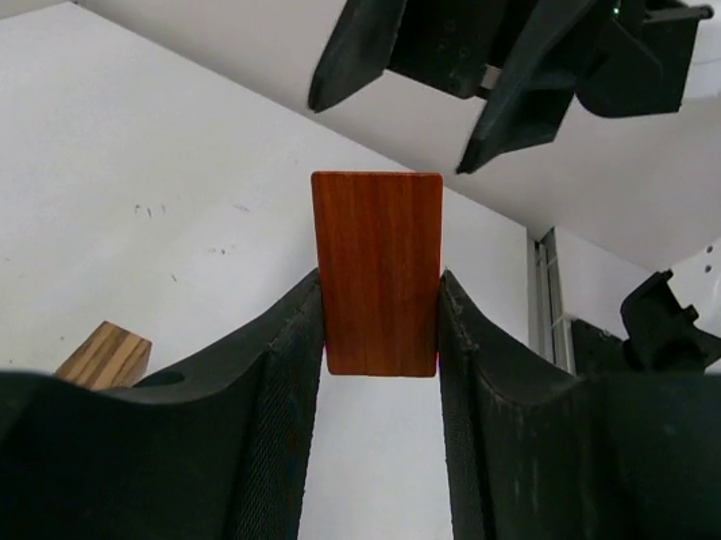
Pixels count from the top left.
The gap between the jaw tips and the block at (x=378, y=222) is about 3 cm.
